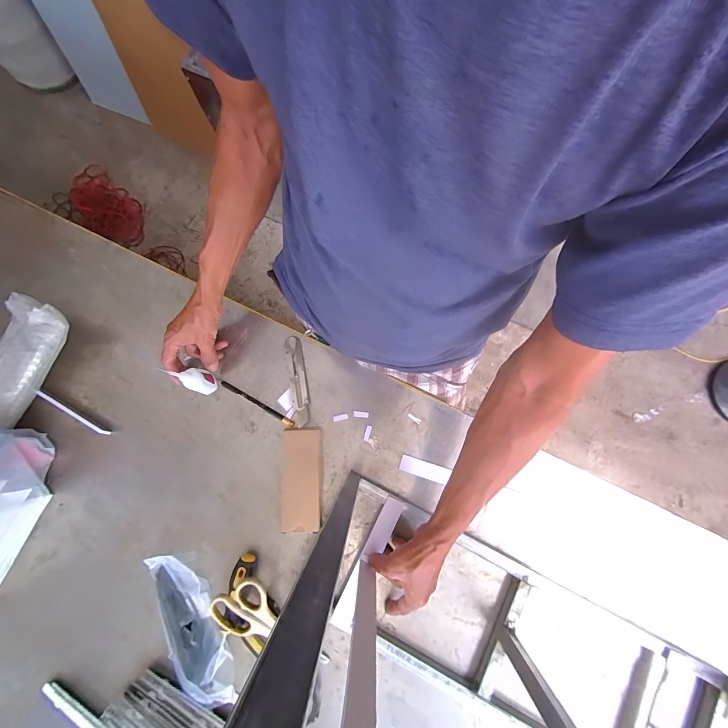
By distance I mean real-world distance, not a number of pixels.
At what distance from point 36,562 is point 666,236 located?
864 mm

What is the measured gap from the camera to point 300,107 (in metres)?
0.203

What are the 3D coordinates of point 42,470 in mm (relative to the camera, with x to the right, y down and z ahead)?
(-526, 174, 531)

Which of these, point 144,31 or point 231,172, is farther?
point 144,31

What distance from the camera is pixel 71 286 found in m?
0.610

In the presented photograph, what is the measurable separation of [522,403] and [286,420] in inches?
14.52

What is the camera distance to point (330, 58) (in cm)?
17.8

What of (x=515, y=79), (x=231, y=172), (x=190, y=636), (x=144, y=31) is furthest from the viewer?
(x=144, y=31)

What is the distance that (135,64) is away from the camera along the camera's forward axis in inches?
52.16

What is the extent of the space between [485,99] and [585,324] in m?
0.168

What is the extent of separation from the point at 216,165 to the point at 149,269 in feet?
1.035

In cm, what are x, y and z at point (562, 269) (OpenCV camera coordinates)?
(15.4, -7.3, 25.1)

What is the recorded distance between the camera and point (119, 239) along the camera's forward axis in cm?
143.4

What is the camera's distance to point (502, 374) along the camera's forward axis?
0.358 m

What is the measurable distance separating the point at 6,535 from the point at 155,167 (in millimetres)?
1584

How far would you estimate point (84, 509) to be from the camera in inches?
20.81

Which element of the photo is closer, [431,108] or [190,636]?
[431,108]

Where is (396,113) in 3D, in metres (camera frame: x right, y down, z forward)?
(0.019, -0.142, 0.183)

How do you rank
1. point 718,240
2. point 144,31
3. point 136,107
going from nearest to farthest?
point 718,240
point 144,31
point 136,107

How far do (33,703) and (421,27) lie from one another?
0.891m

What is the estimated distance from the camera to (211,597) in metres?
0.496

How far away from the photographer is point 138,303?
0.606m

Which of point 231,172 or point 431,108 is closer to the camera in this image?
point 431,108
